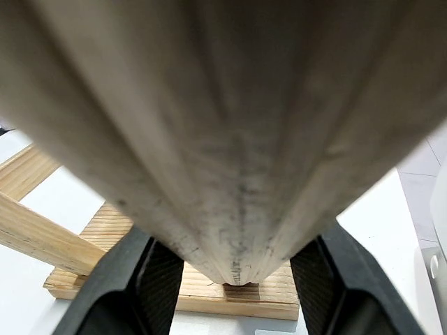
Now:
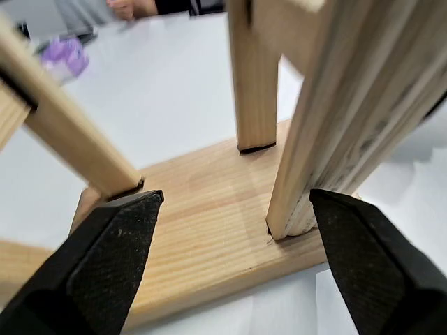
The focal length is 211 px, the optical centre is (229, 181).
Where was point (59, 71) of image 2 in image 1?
hidden
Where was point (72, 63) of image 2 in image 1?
hidden
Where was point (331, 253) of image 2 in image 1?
on the gripper
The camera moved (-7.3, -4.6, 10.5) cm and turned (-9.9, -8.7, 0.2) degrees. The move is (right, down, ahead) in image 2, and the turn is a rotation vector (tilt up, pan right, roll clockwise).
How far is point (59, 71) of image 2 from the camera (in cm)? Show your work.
Same point in image 1: hidden, so can't triangulate
Depth by eye ≈ 50.7 cm
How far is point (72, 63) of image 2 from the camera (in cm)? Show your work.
Same point in image 1: hidden, so can't triangulate
Depth by eye ≈ 51.5 cm
